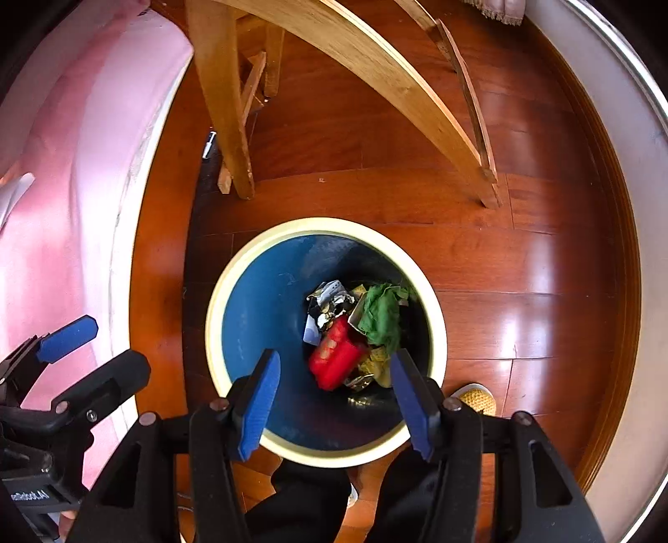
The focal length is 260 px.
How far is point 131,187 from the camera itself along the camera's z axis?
0.851 feet

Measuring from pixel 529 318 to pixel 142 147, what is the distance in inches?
28.06

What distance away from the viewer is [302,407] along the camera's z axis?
0.986 feet

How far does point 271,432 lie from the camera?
0.753ft

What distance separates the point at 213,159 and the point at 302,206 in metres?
0.33

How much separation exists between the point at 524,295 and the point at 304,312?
0.40 meters

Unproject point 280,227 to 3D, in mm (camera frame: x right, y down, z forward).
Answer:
(-52, -57, 237)

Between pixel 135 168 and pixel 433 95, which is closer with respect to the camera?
pixel 433 95

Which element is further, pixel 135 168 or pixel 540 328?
pixel 540 328

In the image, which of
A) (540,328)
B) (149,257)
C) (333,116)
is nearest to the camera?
(149,257)

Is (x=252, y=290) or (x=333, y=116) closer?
(x=252, y=290)

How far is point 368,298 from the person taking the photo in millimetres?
329

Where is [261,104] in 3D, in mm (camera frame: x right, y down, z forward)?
(-201, -504, 551)

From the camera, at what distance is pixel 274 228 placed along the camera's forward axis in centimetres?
23.9

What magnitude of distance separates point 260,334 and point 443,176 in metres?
0.42

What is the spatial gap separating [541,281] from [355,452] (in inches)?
17.07

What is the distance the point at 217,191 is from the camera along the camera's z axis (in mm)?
563

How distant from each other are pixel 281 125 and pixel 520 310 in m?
0.66

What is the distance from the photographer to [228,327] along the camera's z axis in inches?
10.54

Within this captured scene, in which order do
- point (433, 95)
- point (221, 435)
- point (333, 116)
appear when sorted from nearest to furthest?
point (221, 435) < point (433, 95) < point (333, 116)

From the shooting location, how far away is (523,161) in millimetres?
375

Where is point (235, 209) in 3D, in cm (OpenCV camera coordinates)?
(-23.2, -18.1, 54.4)

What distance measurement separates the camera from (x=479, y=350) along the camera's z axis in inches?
15.44
